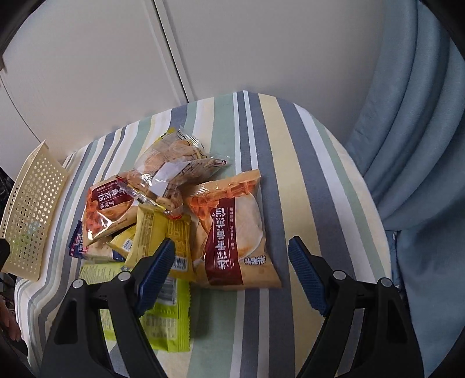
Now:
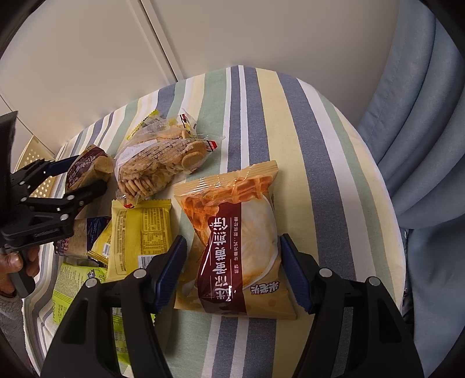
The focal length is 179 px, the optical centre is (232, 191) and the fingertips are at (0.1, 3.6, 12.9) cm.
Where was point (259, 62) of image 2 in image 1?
[261, 87]
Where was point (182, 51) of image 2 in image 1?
[194, 75]
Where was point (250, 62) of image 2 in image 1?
[253, 87]
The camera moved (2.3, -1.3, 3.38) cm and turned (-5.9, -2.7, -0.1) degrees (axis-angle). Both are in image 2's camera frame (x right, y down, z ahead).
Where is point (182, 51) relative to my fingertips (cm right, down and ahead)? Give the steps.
In image 1: (194, 75)
Lens distortion: too large to triangulate
Depth ≈ 19.8 cm
Right of the camera ≈ -7.4 cm
Down from the camera ≈ -20.8 cm
Offset = (right, down, depth) - fingertips = (-7.4, -20.8, 19.8) - (0.1, 3.6, 12.9) = (-7.5, -24.4, 6.9) cm
Between the fingers? no
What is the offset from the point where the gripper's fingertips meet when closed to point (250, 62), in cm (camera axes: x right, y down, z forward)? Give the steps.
In image 1: (253, 87)
Lens distortion: large, but it mostly cancels out here
With the camera's turn undone = (253, 87) rotated by (5.9, 2.7, 0.1) degrees = (264, 60)
Parallax in x = 264 - 250 = 14 px
Pixels from centre = 264 - 232 = 32 px
Depth = (focal length · move right - pixels from centre · move ahead) / parallax = (179 · 2.3 - 32 · 3.38) / 14 = (411.7 - 108.16) / 14 = 303.54 / 14 = 21.7 cm
Right of the camera ≈ 2.7 cm
Down from the camera ≈ -19.5 cm
Offset = (right, down, depth) - fingertips = (2.7, -19.5, 21.7) - (0.1, 3.6, 12.9) = (2.6, -23.1, 8.8) cm
Between the fingers? no
